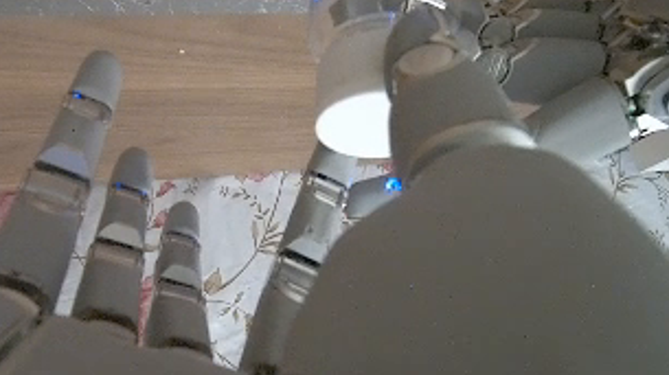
Query: How far does the camera sit from the spot at pixel (x=143, y=53)?
Result: 36.1 cm.
Query: How far from the camera would you say the spot at pixel (x=200, y=66) is?
Result: 39.5 cm.
Query: Measure how far the spot at pixel (x=275, y=207) and the spot at pixel (x=200, y=66) are from each other.
Result: 24.1 cm.
Query: depth from camera for the spot at pixel (x=277, y=115)
Result: 49.7 cm.
Query: Give the depth of the spot at pixel (x=242, y=262) relative to the camera.
Result: 56.1 cm.
Query: Between the spot at pixel (x=143, y=53) and the spot at pixel (x=277, y=115), what's the distance?
Result: 16.4 cm.
Query: camera-to-spot at pixel (x=275, y=207) minus camera-to-spot at pixel (x=312, y=97)?
Result: 11.6 cm.
